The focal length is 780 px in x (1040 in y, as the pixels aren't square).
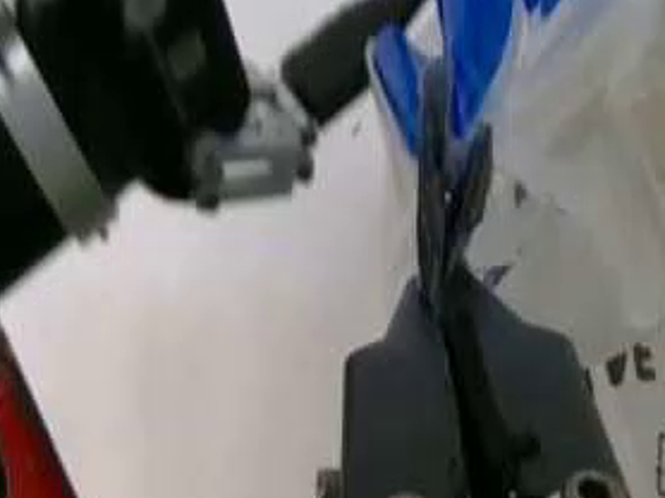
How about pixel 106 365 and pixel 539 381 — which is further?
pixel 106 365

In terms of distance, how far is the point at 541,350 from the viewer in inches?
4.60

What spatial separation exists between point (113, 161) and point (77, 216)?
0.049 ft

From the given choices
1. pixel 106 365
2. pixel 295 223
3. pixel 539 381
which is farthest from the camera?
pixel 106 365

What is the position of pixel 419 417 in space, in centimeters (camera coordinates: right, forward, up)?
(1.2, 10.5, -1.7)

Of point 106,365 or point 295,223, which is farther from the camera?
point 106,365

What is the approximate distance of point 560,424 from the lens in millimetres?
103

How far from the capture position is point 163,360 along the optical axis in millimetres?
773

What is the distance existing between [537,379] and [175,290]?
0.649 metres

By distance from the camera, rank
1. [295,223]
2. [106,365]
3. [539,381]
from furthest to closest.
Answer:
[106,365], [295,223], [539,381]

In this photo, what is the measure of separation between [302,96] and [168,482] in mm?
626

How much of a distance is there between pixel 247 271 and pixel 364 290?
0.118m

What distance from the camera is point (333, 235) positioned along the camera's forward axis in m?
0.618

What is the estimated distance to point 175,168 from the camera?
23.3 cm

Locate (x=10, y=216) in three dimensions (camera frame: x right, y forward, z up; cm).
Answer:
(-8.4, 20.7, 0.6)

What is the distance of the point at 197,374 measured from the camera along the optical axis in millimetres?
753

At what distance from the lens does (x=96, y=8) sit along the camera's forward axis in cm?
19.9

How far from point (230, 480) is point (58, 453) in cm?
27.4

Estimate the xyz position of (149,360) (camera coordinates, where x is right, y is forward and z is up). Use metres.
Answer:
(-0.184, 0.784, -0.085)

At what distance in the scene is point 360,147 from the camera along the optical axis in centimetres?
58.2

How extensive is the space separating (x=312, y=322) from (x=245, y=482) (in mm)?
178

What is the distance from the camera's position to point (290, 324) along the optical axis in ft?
2.192

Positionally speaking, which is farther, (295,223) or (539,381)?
(295,223)
